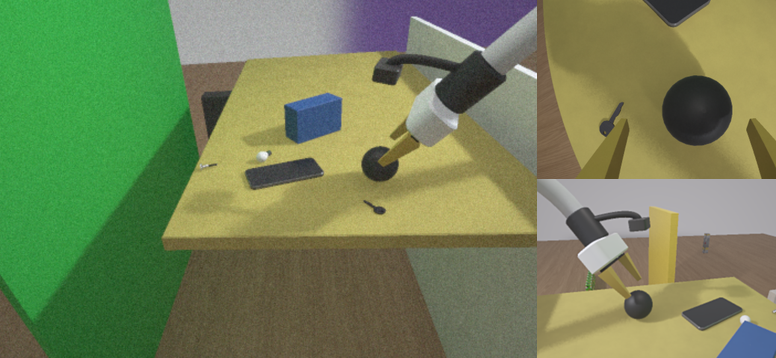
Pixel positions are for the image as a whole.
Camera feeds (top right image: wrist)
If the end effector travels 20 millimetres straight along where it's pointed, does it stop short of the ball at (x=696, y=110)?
no

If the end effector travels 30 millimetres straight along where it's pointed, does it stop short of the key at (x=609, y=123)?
yes

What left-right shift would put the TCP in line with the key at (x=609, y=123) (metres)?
left by 0.09

